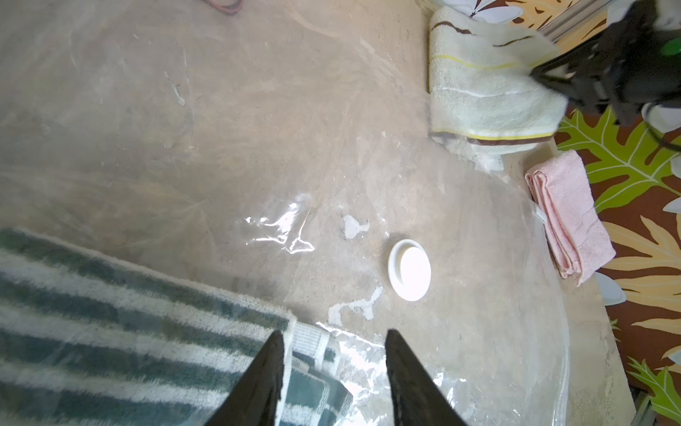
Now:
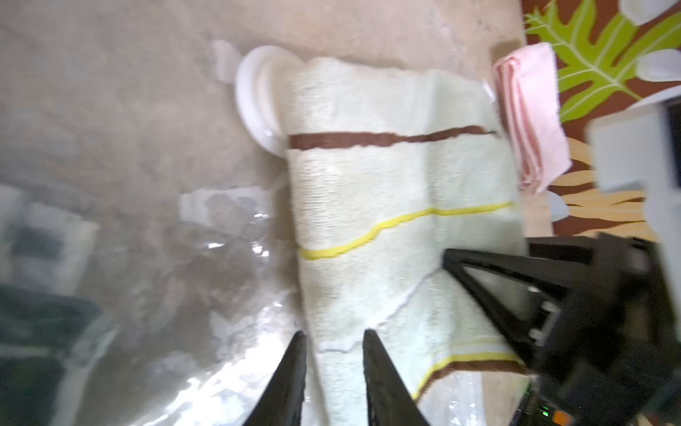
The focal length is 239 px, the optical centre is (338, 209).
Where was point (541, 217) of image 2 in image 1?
[591, 302]
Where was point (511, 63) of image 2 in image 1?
[539, 176]
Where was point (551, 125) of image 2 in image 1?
[587, 219]
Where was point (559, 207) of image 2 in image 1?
[613, 291]
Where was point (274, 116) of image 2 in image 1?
[373, 254]
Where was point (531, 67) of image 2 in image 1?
[558, 175]
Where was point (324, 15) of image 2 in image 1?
[399, 182]
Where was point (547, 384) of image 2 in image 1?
moved
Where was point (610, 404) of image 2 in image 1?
out of view
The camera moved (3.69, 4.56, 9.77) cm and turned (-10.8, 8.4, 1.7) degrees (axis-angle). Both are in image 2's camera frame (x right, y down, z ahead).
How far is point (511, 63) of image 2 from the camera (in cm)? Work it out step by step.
Match in image 1: (539, 176)
Lens distortion: small, but non-square pixels can throw off triangulation
Estimated depth ~ 31.2 cm
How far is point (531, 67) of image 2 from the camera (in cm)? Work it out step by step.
Match in image 1: (558, 175)
Lens distortion: small, but non-square pixels can throw off triangulation
Estimated depth ~ 33.4 cm
